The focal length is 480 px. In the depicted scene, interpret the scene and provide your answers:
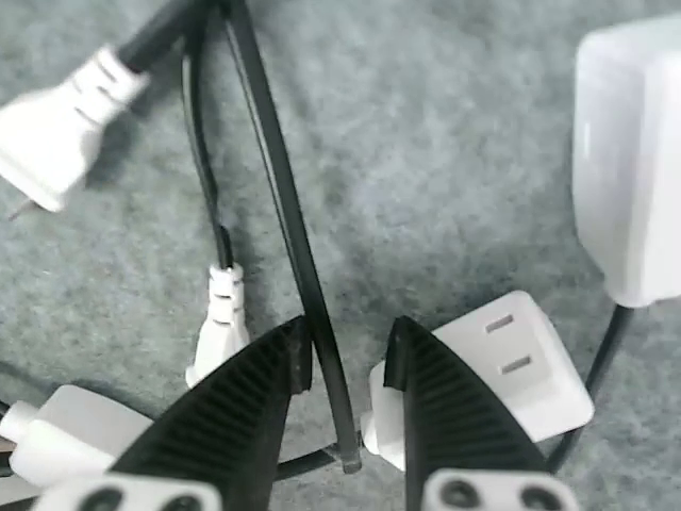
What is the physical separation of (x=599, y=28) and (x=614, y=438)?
119 millimetres

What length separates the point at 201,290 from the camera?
13.2 cm

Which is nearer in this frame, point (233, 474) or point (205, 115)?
point (233, 474)

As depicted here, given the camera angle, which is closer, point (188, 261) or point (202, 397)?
point (202, 397)

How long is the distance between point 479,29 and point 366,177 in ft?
0.126

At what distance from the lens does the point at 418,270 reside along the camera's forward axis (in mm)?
125

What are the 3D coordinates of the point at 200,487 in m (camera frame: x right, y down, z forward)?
(-0.023, 0.036, 0.075)

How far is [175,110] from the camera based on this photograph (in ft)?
0.357

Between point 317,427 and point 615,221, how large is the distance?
10.7cm

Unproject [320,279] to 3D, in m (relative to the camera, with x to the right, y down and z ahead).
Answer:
(-0.008, 0.006, 0.128)

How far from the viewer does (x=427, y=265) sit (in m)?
0.124

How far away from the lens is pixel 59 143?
4.02 inches

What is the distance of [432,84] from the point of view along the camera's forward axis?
10.3 cm

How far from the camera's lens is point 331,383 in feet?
0.405

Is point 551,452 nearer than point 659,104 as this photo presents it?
No

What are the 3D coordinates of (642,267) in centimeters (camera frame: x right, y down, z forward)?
(5.5, 0.2, 9.1)

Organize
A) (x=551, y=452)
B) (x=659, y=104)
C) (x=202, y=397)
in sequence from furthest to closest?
1. (x=551, y=452)
2. (x=202, y=397)
3. (x=659, y=104)

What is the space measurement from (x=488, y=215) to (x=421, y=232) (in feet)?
0.054

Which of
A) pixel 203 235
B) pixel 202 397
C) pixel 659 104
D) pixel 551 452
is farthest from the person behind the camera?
pixel 551 452

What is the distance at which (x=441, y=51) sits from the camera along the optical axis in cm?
9.9

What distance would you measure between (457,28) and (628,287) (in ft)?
0.202

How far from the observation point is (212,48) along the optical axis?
0.334ft

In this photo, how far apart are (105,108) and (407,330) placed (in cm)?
8.3
